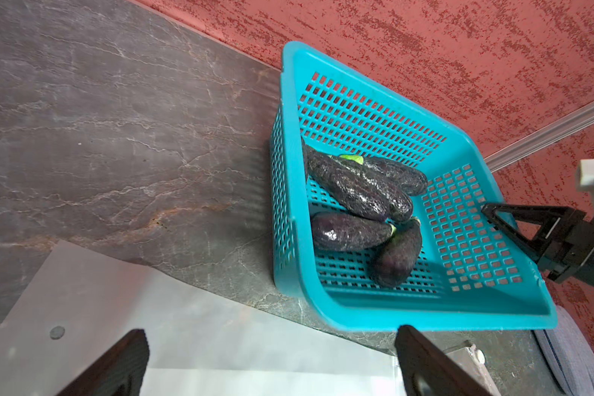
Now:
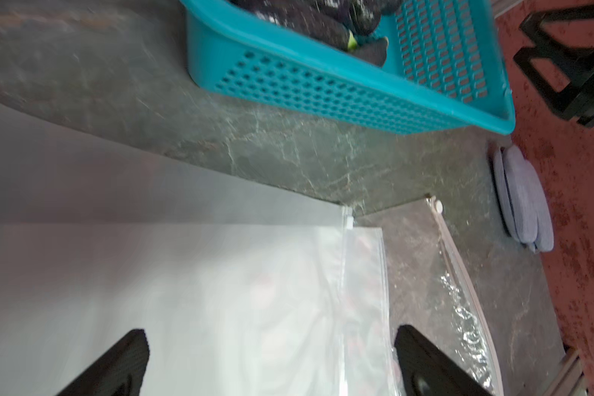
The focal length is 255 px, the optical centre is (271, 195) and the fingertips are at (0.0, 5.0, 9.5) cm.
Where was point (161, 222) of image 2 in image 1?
[251, 370]
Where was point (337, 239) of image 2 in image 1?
[390, 390]
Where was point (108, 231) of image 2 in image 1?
[214, 378]
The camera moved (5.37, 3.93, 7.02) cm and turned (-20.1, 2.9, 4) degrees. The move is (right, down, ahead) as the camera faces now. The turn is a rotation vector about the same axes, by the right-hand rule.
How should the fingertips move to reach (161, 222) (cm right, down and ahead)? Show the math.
Same point in image 1: (251, 370)
Lens distortion: small
With the camera's turn undone = (251, 370) rotated by (20.1, -2.9, -4) degrees = (249, 262)
Disparity in x = 249 - 161 = 88 px
Pixels from centre = 249 - 271 = -22 px
Depth = (focal length · move right - pixels from centre · move ahead) / disparity = (255 · 5.37 - (-22) · 7.02) / 88 = (1369.35 - (-154.44)) / 88 = 1523.79 / 88 = 17.3 cm
Right of the camera = (x - centre x) · depth / focal length = (161 - 271) · 17.3 / 255 = -7.5 cm
Down from the camera = (y - centre y) · depth / focal length = (222 - 195) · 17.3 / 255 = 1.8 cm
Offset = (right, down, depth) - fingertips = (-7.5, 1.8, 17.3) - (0.0, 5.0, 9.5) = (-7.5, -3.2, 7.8) cm
Is that point where the fingertips would close? no
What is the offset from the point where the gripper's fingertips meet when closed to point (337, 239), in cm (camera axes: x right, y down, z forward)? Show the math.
Same point in image 1: (390, 390)
Lens distortion: small
With the camera's turn undone = (390, 390) rotated by (20.1, -2.9, -4) degrees = (365, 266)
Disparity in x = 365 - 337 = 28 px
Pixels from centre = 365 - 271 = 94 px
Depth = (focal length · move right - pixels from centre · move ahead) / disparity = (255 · 5.37 - 94 · 7.02) / 28 = (1369.35 - 659.88) / 28 = 709.47 / 28 = 25.3 cm
Right of the camera ≈ 6.6 cm
Down from the camera ≈ 4.1 cm
Offset = (right, down, depth) - fingertips = (6.6, 4.1, 25.3) - (0.0, 5.0, 9.5) = (6.6, -0.9, 15.8) cm
Is that point where the fingertips would close? no
